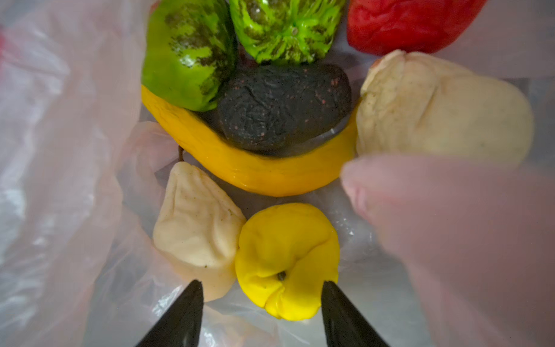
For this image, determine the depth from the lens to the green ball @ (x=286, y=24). 0.113 meters
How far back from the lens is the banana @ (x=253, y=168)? 0.141 meters
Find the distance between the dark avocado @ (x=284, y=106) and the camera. 0.120 meters
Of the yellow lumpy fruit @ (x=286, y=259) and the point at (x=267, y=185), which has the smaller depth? the yellow lumpy fruit @ (x=286, y=259)
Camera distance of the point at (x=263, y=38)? 0.118 meters
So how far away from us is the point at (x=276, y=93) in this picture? 0.119 meters
